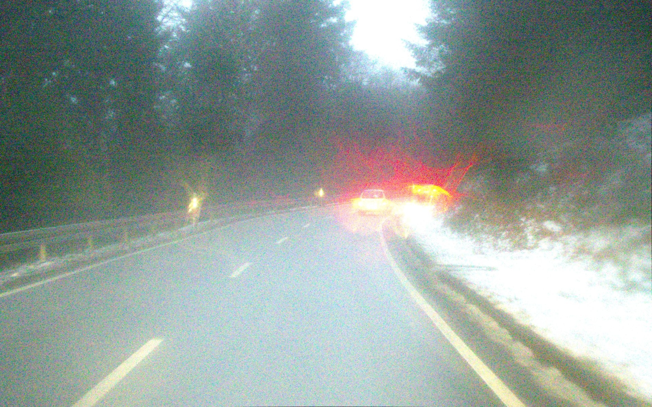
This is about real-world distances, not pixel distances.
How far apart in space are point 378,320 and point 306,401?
530cm

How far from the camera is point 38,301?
51.2 ft

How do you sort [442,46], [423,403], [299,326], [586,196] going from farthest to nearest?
[442,46], [586,196], [299,326], [423,403]

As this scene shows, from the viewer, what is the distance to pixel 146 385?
895 centimetres

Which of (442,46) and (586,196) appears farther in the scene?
(442,46)

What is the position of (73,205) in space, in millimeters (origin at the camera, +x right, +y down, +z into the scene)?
(-9451, 235, 43994)

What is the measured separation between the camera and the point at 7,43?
3304cm

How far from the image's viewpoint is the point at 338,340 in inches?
467

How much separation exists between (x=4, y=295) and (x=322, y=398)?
860 cm

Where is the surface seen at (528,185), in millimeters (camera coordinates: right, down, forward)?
(5473, -370, 31075)

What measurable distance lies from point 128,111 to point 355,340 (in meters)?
44.0

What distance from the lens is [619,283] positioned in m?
17.8

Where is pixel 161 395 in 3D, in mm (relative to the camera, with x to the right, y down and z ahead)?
(-1187, 1425, 8486)

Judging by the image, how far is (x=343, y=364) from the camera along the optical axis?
33.7 ft

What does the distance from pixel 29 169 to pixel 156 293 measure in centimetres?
2786

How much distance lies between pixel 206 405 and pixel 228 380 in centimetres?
105

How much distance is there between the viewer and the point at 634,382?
337 inches

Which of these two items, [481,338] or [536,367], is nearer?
[536,367]

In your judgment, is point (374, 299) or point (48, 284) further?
point (48, 284)

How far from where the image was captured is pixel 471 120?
57758 millimetres

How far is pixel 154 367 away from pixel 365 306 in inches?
237

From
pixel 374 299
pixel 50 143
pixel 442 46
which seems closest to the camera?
pixel 374 299

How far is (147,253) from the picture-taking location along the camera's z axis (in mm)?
26914
